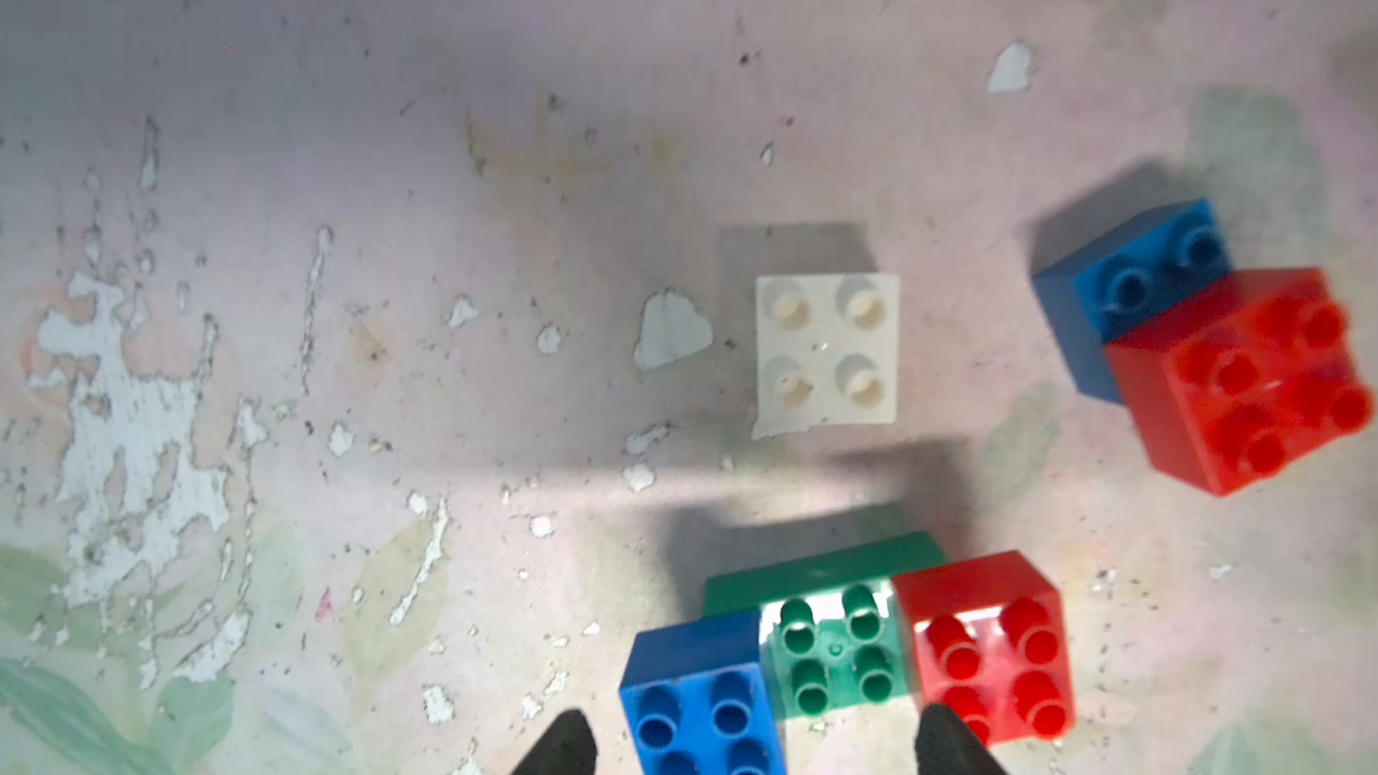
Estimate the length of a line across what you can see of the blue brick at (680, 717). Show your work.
Real size: about 3.0 cm
Edge pixels: (629, 727), (770, 702)
Size in pixels = sqrt((770 - 629)^2 + (727 - 702)^2) = 143 px
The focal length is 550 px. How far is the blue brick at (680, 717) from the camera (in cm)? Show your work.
Depth = focal length * real size / size in pixels = 550 * 3.0 / 143 = 11.5 cm
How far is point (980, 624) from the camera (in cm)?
11.7
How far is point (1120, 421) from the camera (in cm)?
14.5
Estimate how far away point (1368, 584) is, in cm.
15.3
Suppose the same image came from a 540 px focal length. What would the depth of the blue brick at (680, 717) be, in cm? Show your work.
Depth = focal length * real size / size in pixels = 540 * 3.0 / 143 = 11.3 cm
